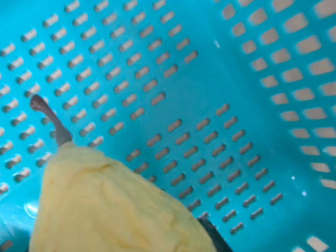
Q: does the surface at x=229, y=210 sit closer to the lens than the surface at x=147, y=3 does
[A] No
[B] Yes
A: A
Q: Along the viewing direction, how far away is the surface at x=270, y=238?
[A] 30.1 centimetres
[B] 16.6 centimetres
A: B
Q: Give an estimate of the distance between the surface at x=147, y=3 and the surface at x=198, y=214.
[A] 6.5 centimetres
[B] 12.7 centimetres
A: B
